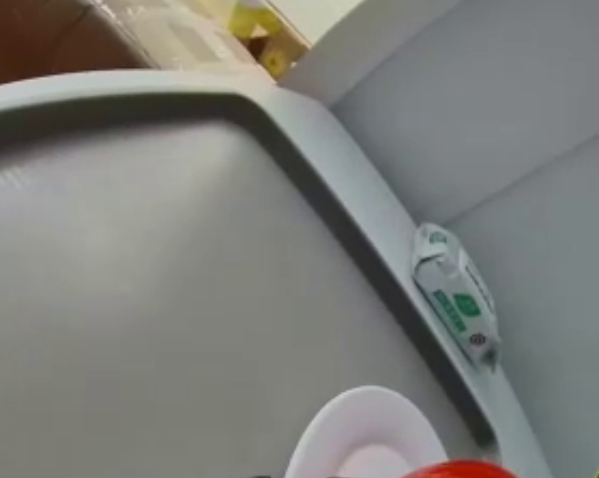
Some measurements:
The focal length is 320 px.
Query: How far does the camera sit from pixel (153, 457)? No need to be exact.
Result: Roughly 8 centimetres.
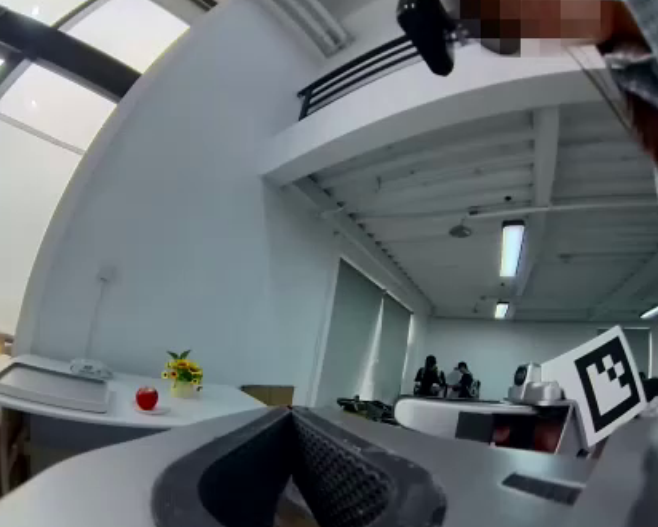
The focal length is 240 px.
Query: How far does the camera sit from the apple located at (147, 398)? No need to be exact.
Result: Roughly 59 centimetres.
